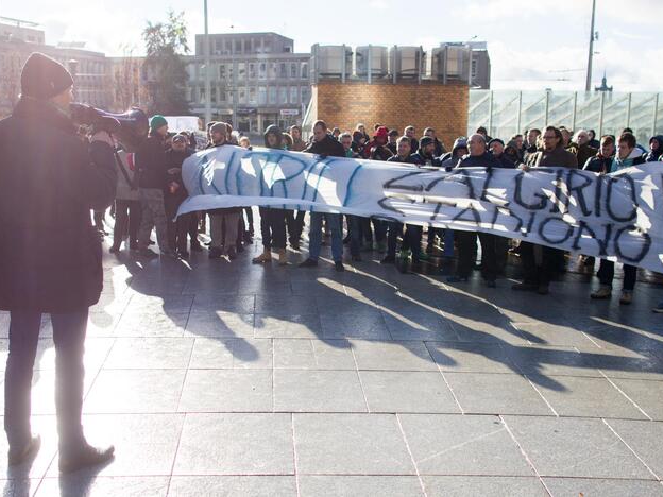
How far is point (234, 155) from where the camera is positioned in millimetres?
9826

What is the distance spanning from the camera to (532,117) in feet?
72.6

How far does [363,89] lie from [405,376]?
15.6 m

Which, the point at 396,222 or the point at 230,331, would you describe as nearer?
the point at 230,331

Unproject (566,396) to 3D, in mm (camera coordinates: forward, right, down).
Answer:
(5094, 1664, 1048)

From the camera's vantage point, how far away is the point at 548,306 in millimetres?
7820

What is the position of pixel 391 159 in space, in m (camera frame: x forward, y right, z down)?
(9.87, 0.83, -1.22)

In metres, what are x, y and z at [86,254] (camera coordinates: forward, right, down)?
(3.67, -1.27, 0.03)

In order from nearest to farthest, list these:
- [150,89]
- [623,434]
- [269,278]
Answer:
[623,434] < [269,278] < [150,89]

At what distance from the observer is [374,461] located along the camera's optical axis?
4.01 m

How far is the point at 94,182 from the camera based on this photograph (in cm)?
365

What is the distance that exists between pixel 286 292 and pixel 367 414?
3.58m

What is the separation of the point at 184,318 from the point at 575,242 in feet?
14.2

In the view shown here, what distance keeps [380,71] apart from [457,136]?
2.85m

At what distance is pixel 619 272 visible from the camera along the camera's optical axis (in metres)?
9.98

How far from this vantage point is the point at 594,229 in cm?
791

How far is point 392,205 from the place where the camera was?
888 cm

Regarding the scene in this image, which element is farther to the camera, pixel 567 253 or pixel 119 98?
pixel 119 98

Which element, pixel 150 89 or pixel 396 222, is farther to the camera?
pixel 150 89

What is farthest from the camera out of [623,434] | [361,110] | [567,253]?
[361,110]

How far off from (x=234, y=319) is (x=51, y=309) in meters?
3.35

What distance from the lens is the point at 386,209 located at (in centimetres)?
887

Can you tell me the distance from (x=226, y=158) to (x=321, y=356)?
4.71 m
